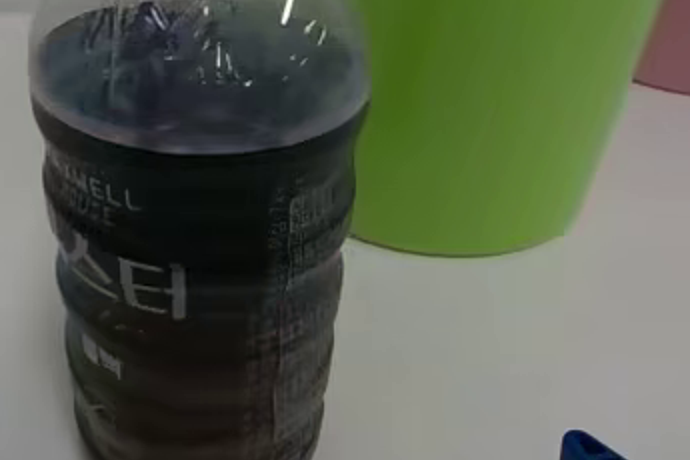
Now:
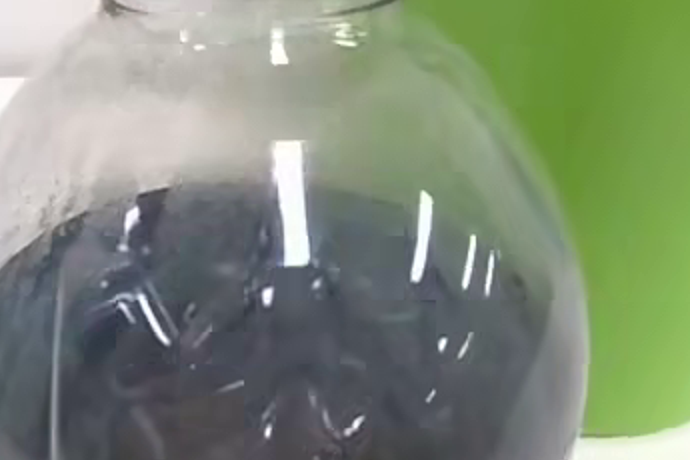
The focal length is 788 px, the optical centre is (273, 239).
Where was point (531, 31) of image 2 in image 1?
out of view
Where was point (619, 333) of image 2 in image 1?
[468, 165]
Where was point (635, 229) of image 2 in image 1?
[471, 80]
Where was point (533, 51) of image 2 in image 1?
out of view
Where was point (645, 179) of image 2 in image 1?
[473, 40]
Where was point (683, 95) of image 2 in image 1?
out of view
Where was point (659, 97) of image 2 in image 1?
out of view
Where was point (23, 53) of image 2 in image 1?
out of view
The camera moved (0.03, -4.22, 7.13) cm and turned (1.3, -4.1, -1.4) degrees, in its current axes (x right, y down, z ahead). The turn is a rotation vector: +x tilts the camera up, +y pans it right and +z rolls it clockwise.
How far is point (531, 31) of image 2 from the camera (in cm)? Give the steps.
In image 1: out of view, so can't triangulate
Estimated depth ≈ 16.3 cm
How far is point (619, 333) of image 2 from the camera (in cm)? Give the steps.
In image 1: (468, 165)
Lens distortion: small
With the camera's turn undone = (468, 165) rotated by (-1.3, 4.1, 1.4) degrees = (530, 187)
Parallax in y = 187 - 333 = -146 px
Pixels from centre = 187 - 239 = -52 px
Depth = (focal length × move down - pixels from centre × move ahead) / parallax = (788 × (-4.22) - (-52) × 7.13) / (-146) = (-3325.36 - (-370.76)) / (-146) = -2954.6 / (-146) = 20.2 cm
